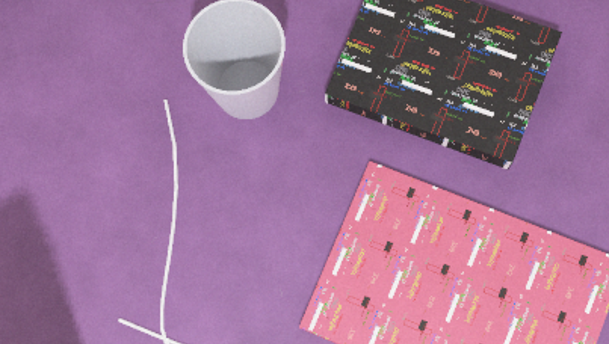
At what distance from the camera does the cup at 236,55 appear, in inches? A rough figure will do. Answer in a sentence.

From the viewpoint of this photo, the cup at 236,55 is 34 inches away.

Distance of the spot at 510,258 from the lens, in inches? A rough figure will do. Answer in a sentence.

From the viewpoint of this photo, the spot at 510,258 is 32 inches away.

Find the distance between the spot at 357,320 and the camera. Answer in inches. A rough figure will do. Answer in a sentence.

The camera is separated from the spot at 357,320 by 32 inches.

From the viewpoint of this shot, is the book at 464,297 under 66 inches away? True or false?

true

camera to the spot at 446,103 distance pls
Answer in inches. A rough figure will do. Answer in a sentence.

The depth of the spot at 446,103 is 33 inches.

